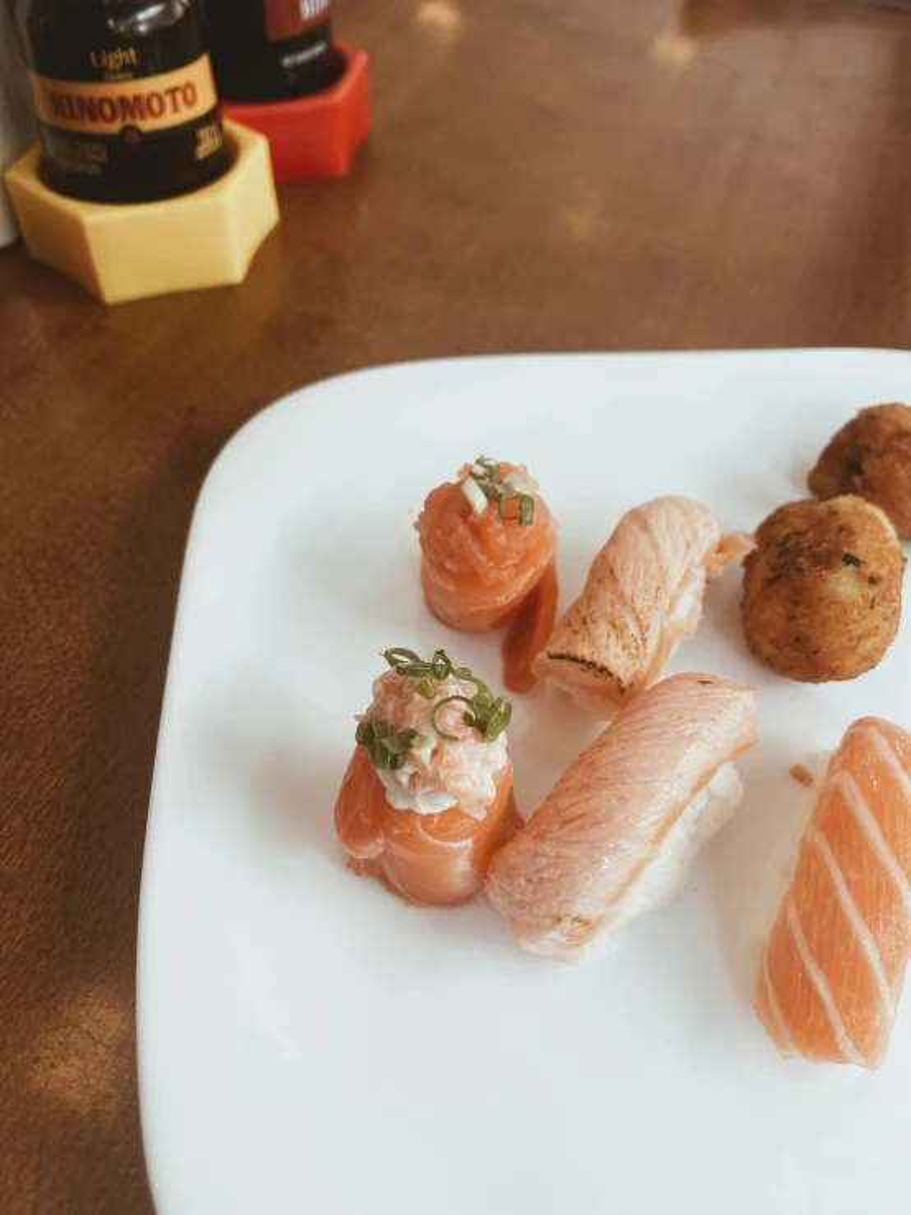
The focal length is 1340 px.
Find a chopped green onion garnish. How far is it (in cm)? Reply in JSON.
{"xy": [426, 681], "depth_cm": 22.7}
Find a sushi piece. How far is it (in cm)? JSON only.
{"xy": [627, 816], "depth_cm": 23.3}
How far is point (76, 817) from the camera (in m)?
0.25
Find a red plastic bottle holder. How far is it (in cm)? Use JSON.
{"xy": [314, 124], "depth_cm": 39.2}
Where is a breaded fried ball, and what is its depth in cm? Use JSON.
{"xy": [823, 589], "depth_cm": 25.8}
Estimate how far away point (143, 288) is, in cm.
35.8
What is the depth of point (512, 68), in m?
0.49
